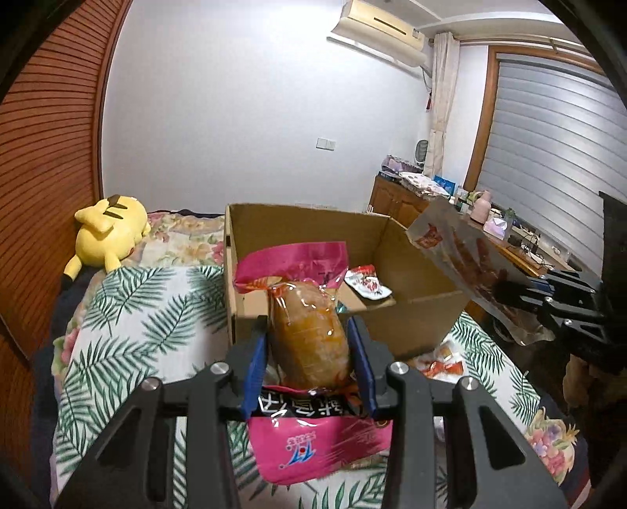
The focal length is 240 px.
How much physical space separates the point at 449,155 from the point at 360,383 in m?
2.344

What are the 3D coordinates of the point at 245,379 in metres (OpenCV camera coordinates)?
(-0.023, 0.042, 0.074)

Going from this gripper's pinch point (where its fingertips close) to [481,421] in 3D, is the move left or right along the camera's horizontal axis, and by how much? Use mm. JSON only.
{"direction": "right", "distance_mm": 53}

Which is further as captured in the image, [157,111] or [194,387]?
[157,111]

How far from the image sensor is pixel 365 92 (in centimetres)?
174.4

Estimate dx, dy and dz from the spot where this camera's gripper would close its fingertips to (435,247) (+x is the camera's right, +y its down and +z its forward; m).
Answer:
(0.095, -0.044, 0.037)

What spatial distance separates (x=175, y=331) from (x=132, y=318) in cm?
7.4

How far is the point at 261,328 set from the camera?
4.25 inches

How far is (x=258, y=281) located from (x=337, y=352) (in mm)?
50

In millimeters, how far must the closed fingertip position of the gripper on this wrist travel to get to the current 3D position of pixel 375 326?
108

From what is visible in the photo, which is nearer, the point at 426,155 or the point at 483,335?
the point at 483,335

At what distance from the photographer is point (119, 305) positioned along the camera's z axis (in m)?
0.269

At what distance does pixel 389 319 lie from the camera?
8.60 inches

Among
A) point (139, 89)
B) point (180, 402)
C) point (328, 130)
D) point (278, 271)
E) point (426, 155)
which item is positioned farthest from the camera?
point (426, 155)

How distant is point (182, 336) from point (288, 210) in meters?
0.249

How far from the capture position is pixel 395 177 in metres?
2.006

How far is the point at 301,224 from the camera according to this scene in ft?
1.321

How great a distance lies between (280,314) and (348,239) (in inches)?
14.36

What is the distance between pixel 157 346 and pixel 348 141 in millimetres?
2170

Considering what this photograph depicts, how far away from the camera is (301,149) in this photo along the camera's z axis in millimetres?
1902

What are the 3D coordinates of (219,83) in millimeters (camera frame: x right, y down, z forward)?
(-698, -1347, 1366)

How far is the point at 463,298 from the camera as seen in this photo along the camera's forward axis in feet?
0.885

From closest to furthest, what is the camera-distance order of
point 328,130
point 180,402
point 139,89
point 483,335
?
1. point 180,402
2. point 483,335
3. point 139,89
4. point 328,130

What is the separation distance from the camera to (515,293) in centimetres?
13.4

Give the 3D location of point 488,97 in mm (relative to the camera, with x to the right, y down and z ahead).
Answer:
(1485, -1371, 1248)

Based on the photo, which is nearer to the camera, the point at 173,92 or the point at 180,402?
the point at 180,402

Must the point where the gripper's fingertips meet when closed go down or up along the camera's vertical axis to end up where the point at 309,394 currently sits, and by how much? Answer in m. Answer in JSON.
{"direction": "down", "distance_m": 0.022}
